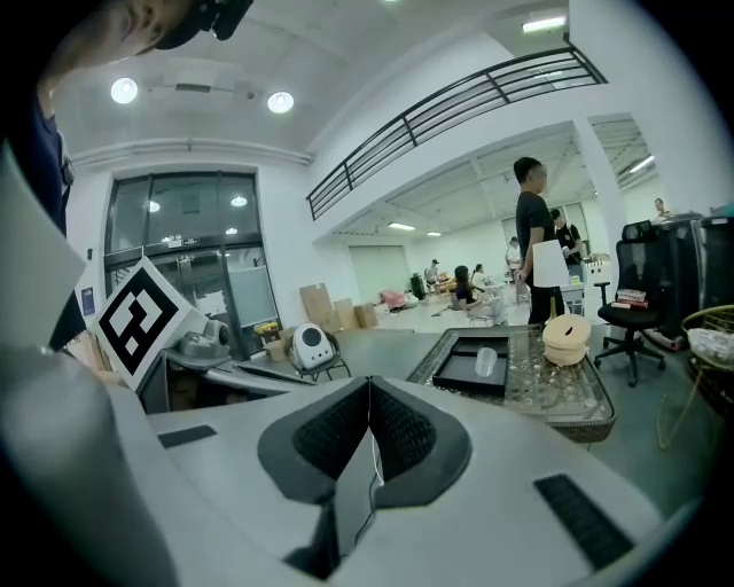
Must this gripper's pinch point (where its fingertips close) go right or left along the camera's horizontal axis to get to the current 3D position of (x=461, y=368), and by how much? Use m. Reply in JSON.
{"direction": "right", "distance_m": 0.342}

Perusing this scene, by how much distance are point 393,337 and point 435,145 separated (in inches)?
123.90

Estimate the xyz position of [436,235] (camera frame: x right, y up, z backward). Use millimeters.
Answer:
(2748, 2272, -6488)

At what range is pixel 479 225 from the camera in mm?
5366

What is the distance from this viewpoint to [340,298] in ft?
15.822

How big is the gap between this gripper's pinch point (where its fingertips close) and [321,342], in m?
1.578

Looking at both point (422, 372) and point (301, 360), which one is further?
point (301, 360)

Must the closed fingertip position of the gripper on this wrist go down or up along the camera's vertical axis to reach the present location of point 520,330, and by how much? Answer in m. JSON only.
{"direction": "down", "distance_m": 0.133}

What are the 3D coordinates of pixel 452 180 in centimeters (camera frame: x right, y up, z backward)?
(160.0, 211.3, -275.1)

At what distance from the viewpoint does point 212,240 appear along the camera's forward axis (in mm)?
2899

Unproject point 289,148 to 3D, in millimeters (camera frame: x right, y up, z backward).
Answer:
(-2095, 3865, -3625)

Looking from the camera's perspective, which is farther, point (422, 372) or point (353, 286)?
point (353, 286)

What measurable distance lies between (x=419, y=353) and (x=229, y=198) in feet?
17.011

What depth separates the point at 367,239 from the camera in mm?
5795

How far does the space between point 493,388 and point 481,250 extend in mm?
6591

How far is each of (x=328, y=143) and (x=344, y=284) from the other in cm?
383.8

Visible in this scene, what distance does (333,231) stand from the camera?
3850 millimetres

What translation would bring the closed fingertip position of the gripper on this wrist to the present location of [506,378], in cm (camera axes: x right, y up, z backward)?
(41.6, -20.3, -29.2)

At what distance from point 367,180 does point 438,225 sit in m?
3.708

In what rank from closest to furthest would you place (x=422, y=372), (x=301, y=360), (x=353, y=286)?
(x=422, y=372), (x=301, y=360), (x=353, y=286)

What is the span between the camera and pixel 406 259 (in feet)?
24.182

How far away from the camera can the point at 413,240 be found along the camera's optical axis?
6.930 m

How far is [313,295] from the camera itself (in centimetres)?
398.9

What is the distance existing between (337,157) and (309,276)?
296.8 centimetres

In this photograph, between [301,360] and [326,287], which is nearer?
[301,360]

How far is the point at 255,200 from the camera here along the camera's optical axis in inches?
144.52

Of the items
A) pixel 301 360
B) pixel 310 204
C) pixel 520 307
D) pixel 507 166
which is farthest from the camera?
pixel 310 204
